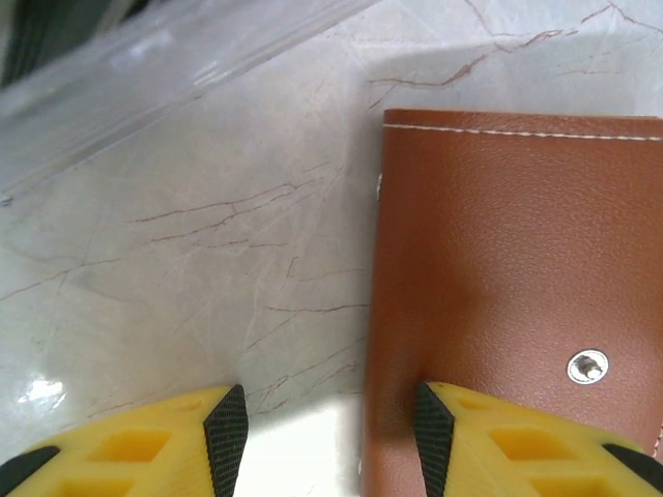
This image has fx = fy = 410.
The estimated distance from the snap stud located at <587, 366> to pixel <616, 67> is 3 inches.
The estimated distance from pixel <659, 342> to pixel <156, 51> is 5 inches.
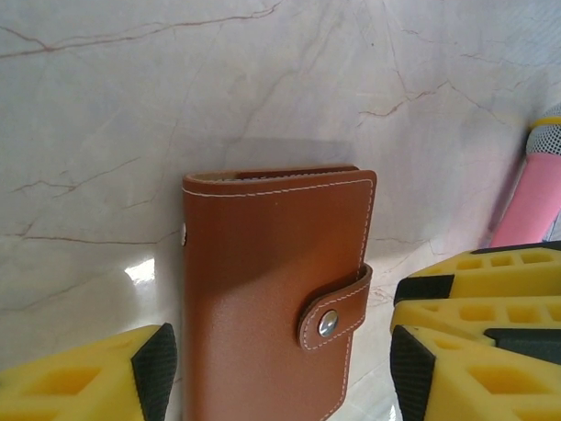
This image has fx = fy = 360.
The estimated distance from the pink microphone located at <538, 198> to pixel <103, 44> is 11 inches.
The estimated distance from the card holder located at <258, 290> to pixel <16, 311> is 2 inches.
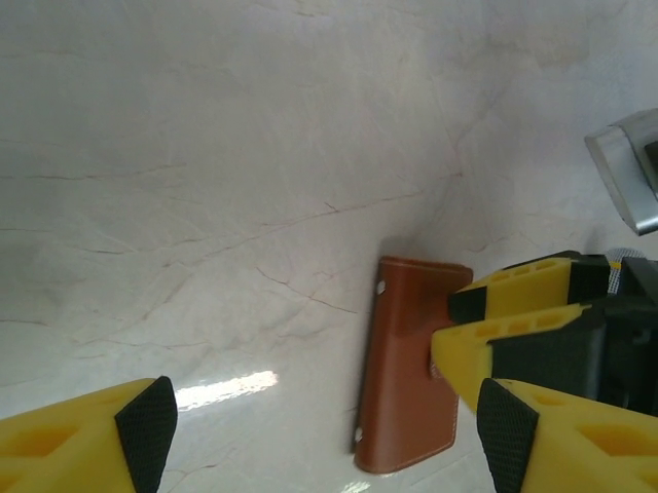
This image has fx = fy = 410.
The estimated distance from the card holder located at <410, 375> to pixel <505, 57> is 8 inches.
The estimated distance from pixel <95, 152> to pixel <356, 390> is 6 inches.
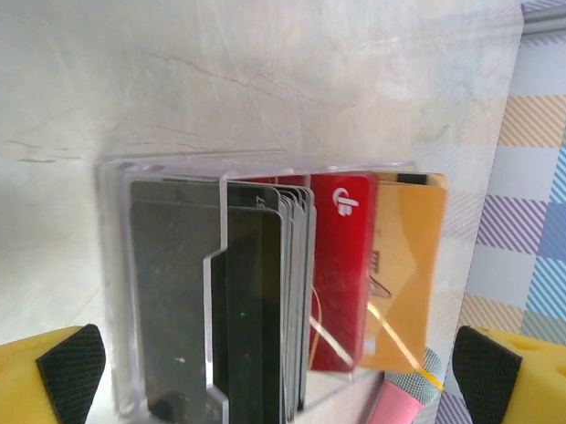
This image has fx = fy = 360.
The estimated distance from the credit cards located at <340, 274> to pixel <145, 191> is 3 inches.
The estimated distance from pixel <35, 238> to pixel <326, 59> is 7 inches.
